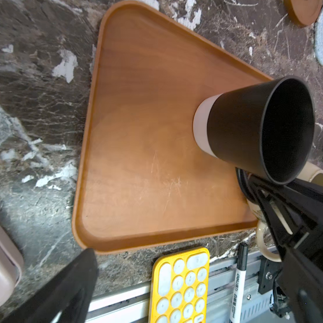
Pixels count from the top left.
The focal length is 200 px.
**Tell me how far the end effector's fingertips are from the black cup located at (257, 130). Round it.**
Roughly 0.10 metres

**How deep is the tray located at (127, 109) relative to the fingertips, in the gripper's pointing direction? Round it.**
Roughly 0.13 metres

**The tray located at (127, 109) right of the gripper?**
No

